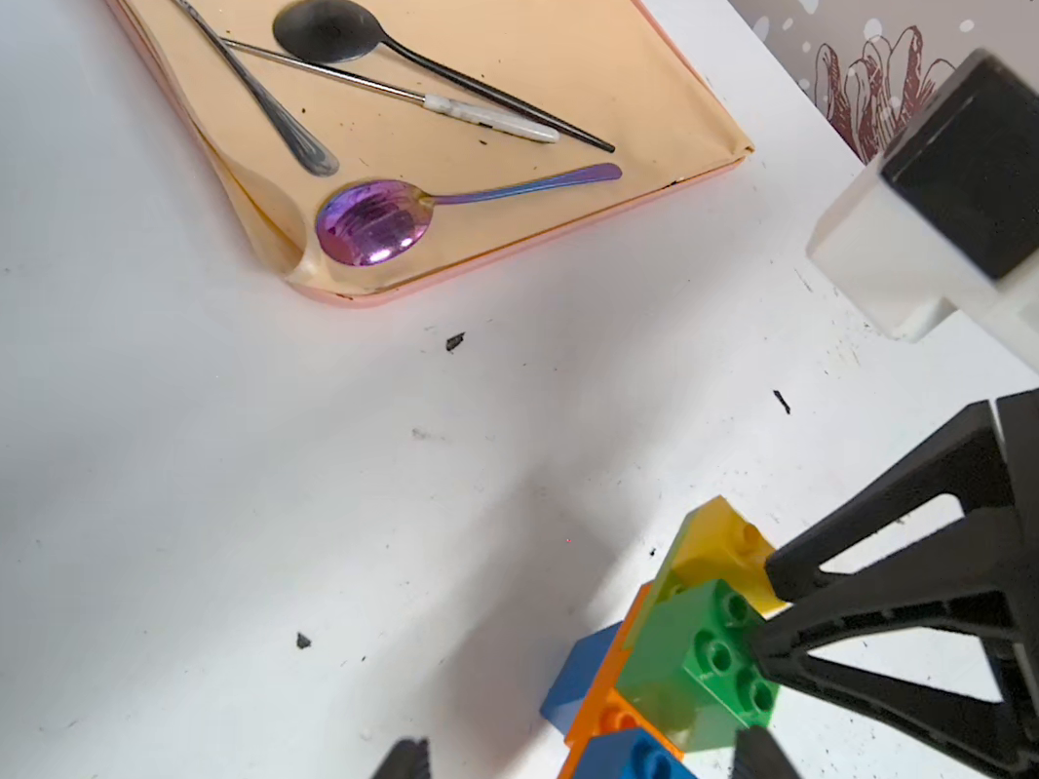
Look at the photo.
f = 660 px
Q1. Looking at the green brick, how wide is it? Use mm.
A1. 41

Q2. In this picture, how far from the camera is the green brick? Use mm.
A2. 184

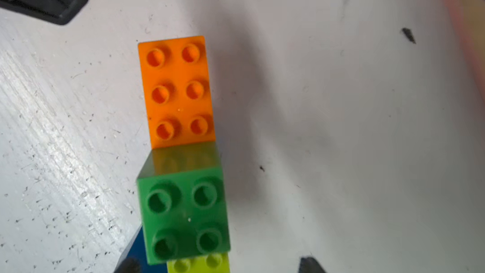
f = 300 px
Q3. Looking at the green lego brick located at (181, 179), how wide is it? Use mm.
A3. 30

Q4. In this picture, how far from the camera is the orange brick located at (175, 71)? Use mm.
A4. 141

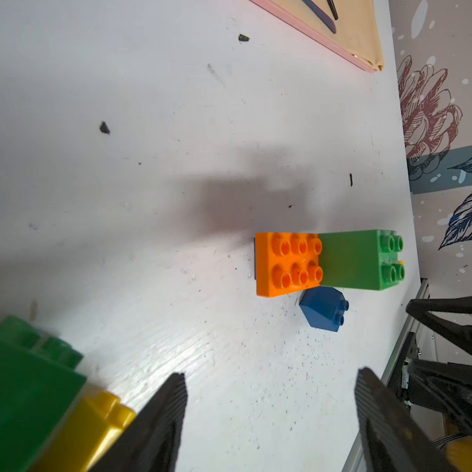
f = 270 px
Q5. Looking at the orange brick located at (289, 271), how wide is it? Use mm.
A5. 30

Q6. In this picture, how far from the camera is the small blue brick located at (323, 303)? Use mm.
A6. 242

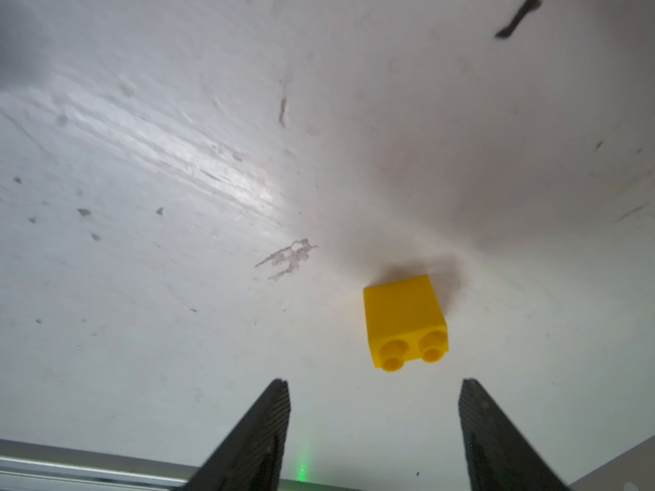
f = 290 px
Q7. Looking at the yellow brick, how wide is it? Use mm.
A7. 31

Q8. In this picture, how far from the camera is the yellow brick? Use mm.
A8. 122

